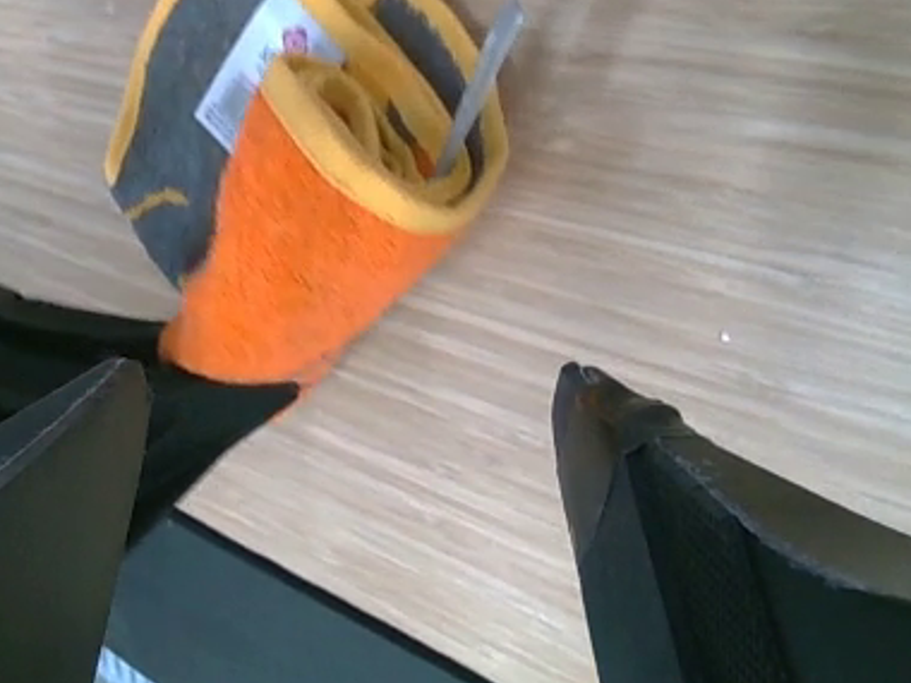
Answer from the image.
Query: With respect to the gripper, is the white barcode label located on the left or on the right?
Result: left
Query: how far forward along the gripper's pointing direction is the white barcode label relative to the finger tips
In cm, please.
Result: 13.6
